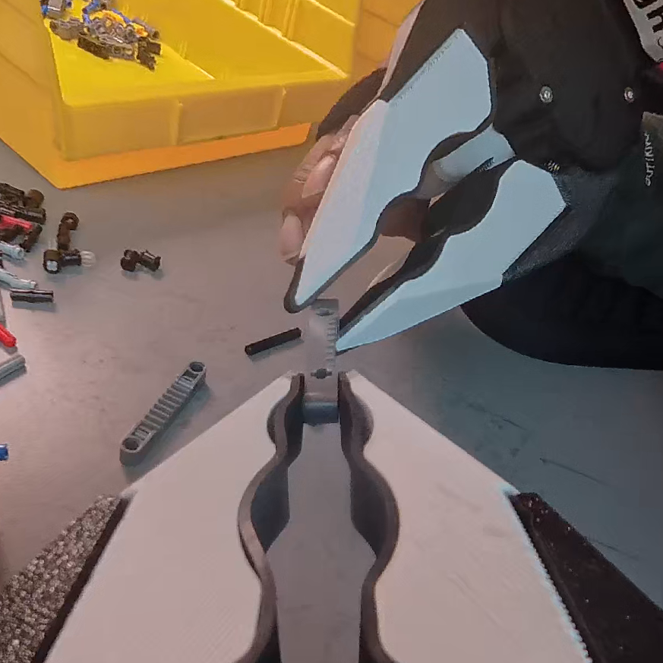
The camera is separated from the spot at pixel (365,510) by 0.104 m.
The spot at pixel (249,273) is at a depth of 0.323 m.
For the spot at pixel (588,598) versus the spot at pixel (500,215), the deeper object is the spot at pixel (500,215).
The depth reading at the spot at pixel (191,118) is 0.344 m.
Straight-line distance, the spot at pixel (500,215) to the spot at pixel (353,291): 0.139 m.
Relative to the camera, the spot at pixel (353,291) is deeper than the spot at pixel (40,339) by 0.092 m.
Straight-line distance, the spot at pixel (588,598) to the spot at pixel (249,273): 0.267 m.
